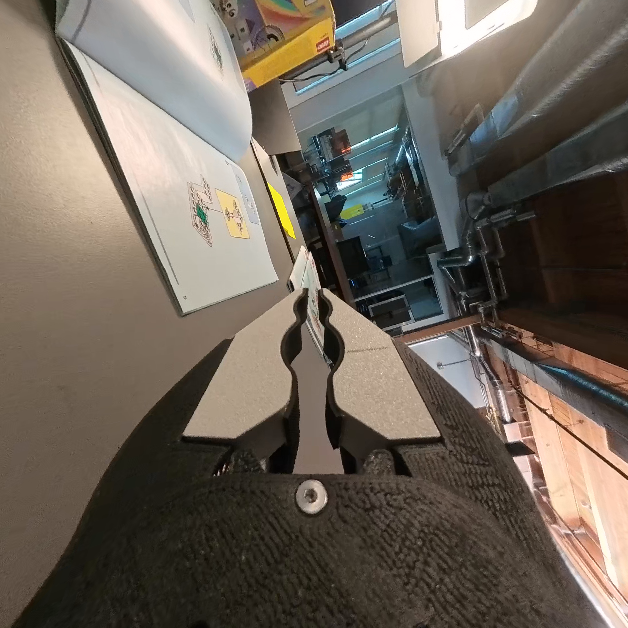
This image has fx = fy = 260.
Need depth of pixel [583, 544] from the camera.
4746 mm
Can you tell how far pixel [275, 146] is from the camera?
469 mm
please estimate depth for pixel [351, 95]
4424 mm
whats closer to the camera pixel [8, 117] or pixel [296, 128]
Pixel [8, 117]
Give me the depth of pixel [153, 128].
151 mm
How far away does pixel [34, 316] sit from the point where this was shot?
75 mm
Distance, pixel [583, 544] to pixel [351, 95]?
8898 mm
